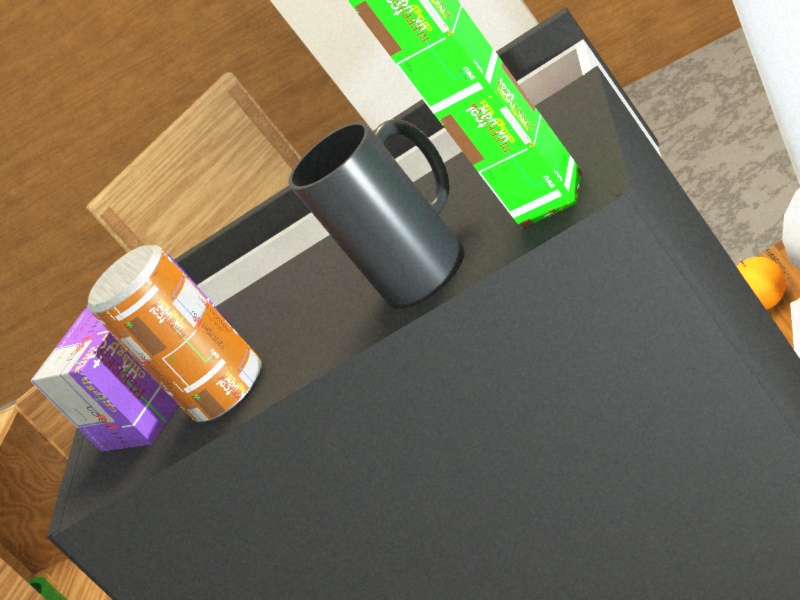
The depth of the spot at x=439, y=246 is 43.1 in.
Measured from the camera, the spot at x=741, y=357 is 43.7 in away.
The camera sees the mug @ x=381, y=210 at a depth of 42.1 in.
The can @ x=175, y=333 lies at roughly 44.1 in from the camera.
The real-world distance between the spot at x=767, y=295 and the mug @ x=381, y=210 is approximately 31.1 in.
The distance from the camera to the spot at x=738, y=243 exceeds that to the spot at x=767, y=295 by 64.8 in.
